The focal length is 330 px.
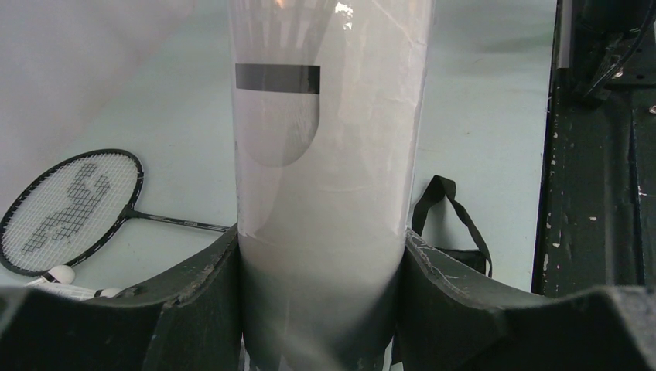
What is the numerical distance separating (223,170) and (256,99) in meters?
0.361

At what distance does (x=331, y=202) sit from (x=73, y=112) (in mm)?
693

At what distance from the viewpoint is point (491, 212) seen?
0.297 metres

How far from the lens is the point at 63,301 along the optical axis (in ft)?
0.131

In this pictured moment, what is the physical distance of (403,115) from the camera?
84mm

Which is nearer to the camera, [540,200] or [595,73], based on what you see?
[540,200]

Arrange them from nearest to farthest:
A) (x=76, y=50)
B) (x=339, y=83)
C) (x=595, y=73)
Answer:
(x=339, y=83), (x=595, y=73), (x=76, y=50)

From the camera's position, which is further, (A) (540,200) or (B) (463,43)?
(B) (463,43)

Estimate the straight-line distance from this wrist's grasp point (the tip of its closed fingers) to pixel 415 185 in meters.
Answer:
0.206

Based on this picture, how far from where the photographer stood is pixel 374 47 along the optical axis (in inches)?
2.90

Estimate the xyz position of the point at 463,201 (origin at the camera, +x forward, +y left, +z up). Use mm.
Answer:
(310, -125, -14)

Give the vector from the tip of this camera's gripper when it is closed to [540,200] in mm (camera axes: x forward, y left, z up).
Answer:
(141, -187, 5)

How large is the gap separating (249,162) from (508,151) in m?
0.311

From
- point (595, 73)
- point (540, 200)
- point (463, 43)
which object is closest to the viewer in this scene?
point (540, 200)

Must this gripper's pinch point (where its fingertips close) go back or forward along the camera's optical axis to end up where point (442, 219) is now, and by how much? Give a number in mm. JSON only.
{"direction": "forward", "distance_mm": 151}

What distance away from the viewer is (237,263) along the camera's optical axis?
102 mm

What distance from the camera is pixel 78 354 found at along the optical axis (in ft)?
0.138

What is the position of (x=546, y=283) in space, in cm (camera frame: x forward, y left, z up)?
(25.3, -16.6, -7.4)

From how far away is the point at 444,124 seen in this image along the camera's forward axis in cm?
36.7

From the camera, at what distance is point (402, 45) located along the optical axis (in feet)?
0.253

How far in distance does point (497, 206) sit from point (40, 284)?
474 millimetres

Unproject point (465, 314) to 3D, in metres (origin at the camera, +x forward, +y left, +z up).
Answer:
(0.061, -0.025, -0.024)

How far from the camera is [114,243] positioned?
402mm

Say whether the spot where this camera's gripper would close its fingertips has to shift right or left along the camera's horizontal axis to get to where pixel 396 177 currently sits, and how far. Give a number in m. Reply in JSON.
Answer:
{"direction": "right", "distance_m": 0.020}

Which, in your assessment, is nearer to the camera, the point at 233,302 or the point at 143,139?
the point at 233,302

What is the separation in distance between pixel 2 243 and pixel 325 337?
22.96 inches

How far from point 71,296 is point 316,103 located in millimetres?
380
